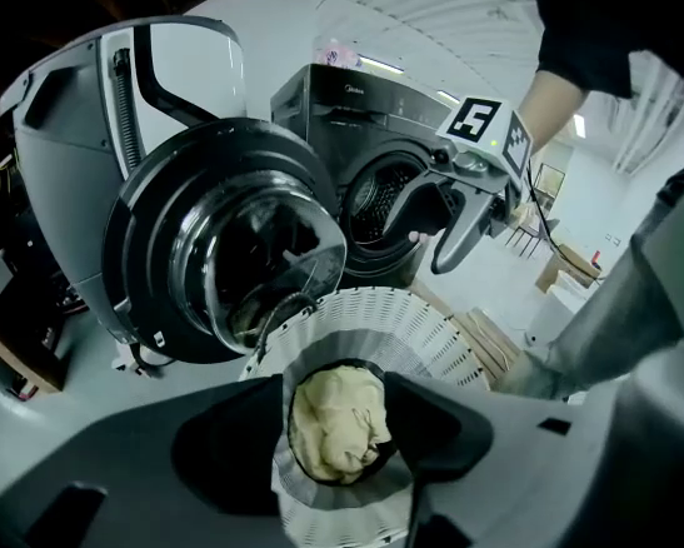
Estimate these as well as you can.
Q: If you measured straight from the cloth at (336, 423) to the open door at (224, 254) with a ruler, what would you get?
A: The cloth at (336, 423) and the open door at (224, 254) are 456 millimeters apart.
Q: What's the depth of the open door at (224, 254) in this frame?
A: The depth of the open door at (224, 254) is 200 millimeters.
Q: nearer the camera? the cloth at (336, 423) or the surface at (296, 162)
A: Looking at the cloth at (336, 423) and the surface at (296, 162), what sits nearer the lens is the surface at (296, 162).
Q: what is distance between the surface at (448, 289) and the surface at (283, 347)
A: Measured point to point, the surface at (448, 289) and the surface at (283, 347) are 1445 millimeters apart.
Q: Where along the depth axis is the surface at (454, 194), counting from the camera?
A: The camera depth at the surface at (454, 194) is 187 millimeters.
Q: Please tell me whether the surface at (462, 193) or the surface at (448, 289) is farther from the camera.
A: From the camera's viewpoint, the farther of the surface at (462, 193) and the surface at (448, 289) is the surface at (448, 289).
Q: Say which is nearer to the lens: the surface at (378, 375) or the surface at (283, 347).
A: Measured from the camera, the closer of the surface at (378, 375) and the surface at (283, 347) is the surface at (283, 347).
